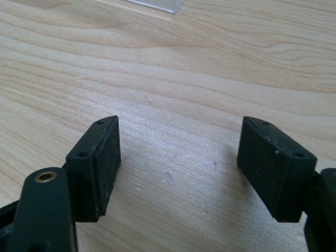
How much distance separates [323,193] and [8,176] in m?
0.126

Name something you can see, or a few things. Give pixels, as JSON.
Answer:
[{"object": "clear sheet", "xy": [157, 3]}]

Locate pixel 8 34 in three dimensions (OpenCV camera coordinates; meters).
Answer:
(-0.108, -0.063, 0.151)

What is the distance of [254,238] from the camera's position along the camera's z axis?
0.323 feet

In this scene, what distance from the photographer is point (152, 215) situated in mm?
101

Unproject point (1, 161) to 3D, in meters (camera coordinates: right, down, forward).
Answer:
(-0.082, 0.017, 0.109)

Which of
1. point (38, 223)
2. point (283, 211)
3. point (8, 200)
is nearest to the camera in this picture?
point (38, 223)

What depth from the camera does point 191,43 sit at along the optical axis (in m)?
0.153

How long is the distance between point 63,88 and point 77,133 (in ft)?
0.105

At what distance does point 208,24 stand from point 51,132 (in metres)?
0.126

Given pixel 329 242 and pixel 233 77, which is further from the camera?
pixel 233 77

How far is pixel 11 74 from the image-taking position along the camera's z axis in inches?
5.31

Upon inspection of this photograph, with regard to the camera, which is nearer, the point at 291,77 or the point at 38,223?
the point at 38,223

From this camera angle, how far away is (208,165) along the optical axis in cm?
11.3

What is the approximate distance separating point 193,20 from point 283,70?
7.1cm

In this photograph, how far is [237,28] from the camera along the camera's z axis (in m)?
0.162

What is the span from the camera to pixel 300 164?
2.64 inches

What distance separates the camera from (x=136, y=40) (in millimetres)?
152
